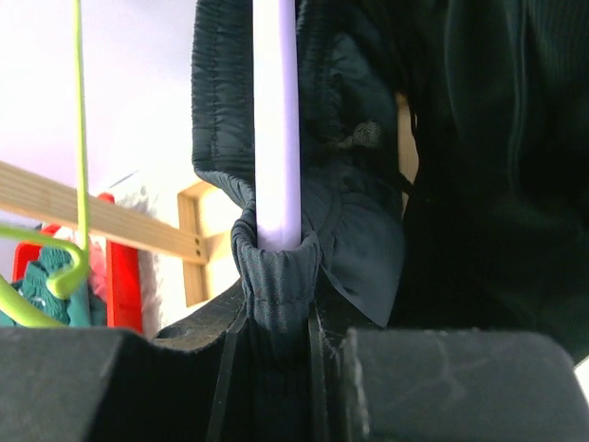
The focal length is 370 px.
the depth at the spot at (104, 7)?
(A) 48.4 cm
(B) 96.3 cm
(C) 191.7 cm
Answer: A
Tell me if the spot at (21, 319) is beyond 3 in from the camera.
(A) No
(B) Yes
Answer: B
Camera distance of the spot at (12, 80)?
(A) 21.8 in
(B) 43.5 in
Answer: A
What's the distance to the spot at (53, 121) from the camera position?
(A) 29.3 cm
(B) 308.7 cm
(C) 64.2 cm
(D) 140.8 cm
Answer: C
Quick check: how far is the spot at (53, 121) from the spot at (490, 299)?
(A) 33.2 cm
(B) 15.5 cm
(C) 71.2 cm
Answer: C
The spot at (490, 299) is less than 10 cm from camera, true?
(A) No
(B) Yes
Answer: A
